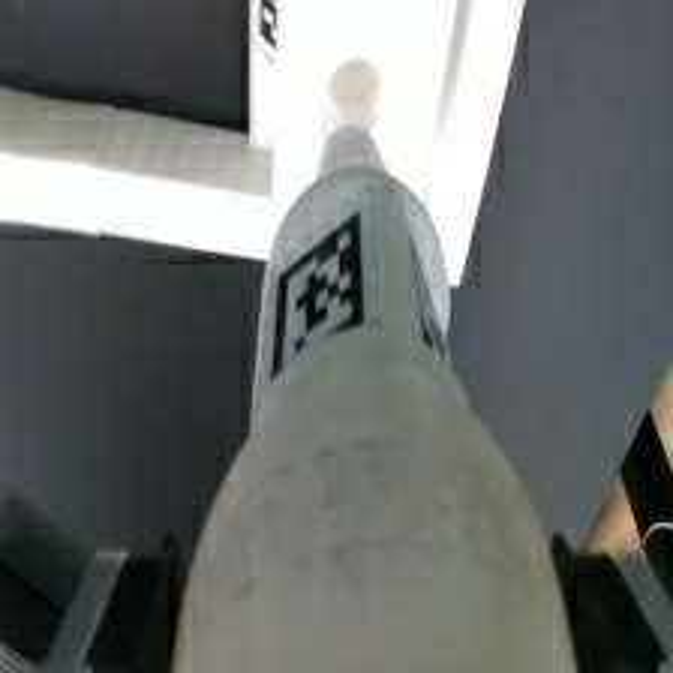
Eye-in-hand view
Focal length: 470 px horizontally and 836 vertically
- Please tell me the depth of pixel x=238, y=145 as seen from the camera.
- approx. 227 millimeters
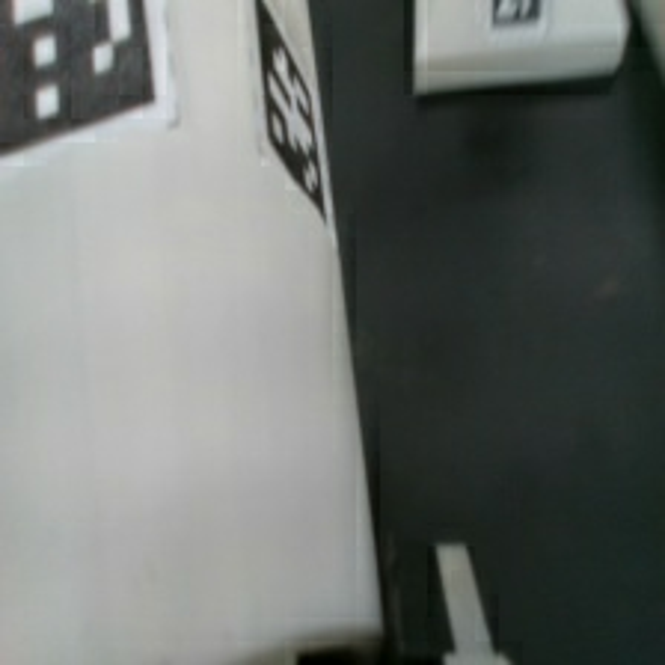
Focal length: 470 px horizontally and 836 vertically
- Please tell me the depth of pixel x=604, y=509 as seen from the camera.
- approx. 145 millimeters
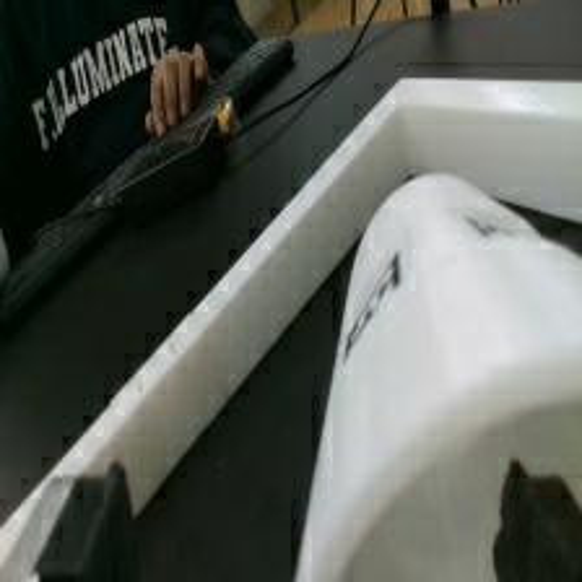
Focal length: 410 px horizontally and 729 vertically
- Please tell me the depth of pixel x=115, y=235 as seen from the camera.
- approx. 529 millimeters
